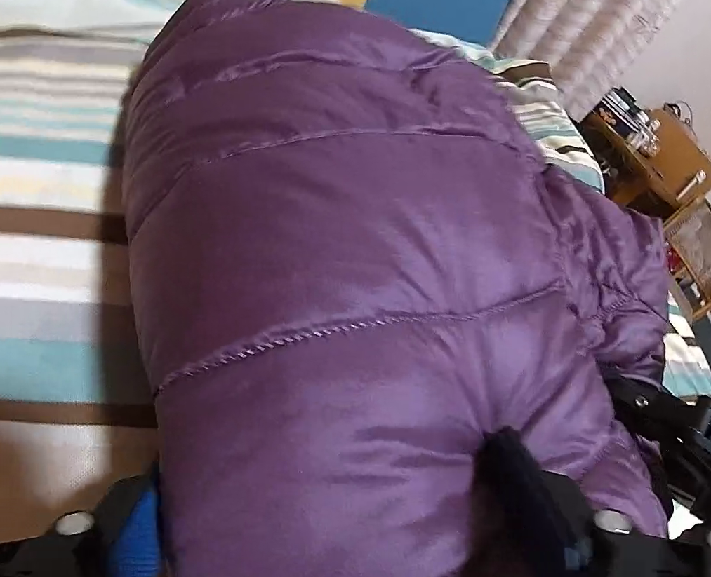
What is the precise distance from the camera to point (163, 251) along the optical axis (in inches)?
4.52

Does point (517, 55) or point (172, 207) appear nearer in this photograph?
point (172, 207)

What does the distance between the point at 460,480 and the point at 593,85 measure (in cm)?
163.0

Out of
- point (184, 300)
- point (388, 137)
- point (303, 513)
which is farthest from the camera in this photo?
point (388, 137)

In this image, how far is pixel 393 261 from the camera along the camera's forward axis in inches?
4.30

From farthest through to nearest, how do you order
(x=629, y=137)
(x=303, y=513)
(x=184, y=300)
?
(x=629, y=137), (x=184, y=300), (x=303, y=513)

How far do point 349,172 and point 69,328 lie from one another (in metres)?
0.109

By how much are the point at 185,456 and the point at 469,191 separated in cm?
11.2

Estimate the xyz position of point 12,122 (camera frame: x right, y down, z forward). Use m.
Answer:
(-0.186, -0.097, 0.170)

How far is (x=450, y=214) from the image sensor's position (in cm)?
12.4

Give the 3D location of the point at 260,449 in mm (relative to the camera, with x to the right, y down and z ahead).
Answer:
(-20, 33, 84)

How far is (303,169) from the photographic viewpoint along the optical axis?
117mm

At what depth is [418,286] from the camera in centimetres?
11.0

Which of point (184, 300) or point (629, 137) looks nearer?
point (184, 300)

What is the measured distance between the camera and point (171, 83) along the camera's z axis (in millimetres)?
154

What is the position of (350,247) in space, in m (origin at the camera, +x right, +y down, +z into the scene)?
(-0.001, -0.010, 0.107)

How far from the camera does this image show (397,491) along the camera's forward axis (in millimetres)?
86

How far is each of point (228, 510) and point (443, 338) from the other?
2.56 inches

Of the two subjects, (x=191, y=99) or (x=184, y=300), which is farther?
(x=191, y=99)

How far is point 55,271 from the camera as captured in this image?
13.8cm

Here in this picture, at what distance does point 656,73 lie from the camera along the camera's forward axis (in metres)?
1.450

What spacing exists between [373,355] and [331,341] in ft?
0.033

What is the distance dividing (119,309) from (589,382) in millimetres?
169
